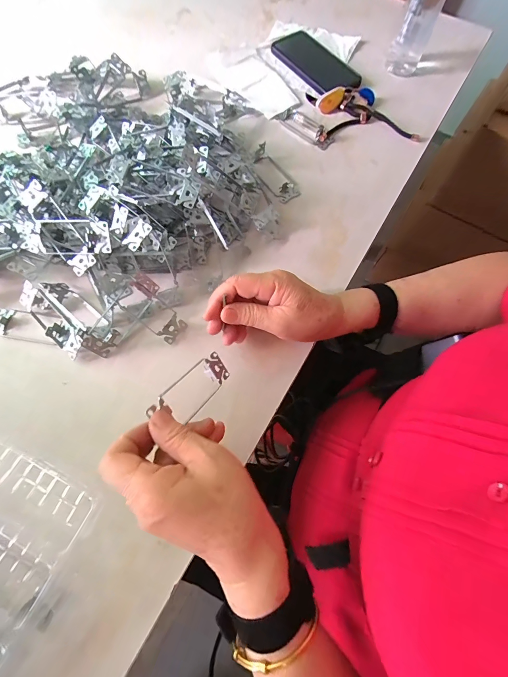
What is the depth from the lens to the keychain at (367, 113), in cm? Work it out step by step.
Edge pixels: (306, 96), (423, 141)
Real size across the view ~ 20.3 cm
Size in pixels = sqrt((423 - 306)**2 + (141 - 96)**2) = 125 px
Focal length ~ 310 px
Distance from the camera = focal length * real size / size in pixels = 310 * 20.3 / 125 = 50.3 cm
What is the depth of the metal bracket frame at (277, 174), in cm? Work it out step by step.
Edge pixels: (255, 151), (292, 199)
Real size across the view ~ 8.9 cm
Size in pixels = sqrt((292 - 255)**2 + (199 - 151)**2) = 61 px
Distance from the camera = focal length * real size / size in pixels = 310 * 8.9 / 61 = 45.2 cm
